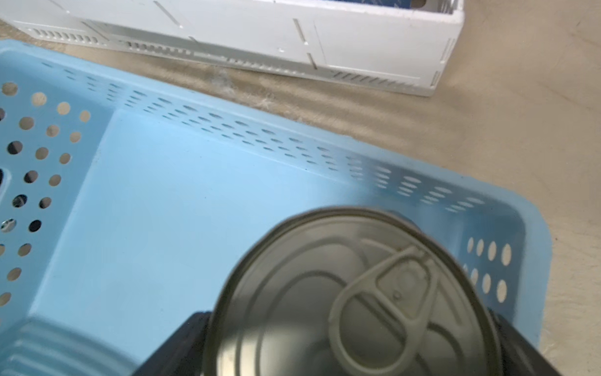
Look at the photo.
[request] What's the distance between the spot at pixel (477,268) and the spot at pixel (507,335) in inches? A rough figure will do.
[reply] approx. 4 inches
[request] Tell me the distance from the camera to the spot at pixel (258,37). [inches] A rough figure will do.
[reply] approx. 8 inches
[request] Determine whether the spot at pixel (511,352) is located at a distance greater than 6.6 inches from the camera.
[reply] no
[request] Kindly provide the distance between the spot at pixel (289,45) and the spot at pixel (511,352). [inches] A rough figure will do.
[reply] approx. 7 inches
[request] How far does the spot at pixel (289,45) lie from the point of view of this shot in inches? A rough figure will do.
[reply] approx. 8 inches
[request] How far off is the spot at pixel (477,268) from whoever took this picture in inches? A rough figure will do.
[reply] approx. 7 inches
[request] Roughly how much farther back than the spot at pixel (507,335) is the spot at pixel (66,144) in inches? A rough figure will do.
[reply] approx. 7 inches
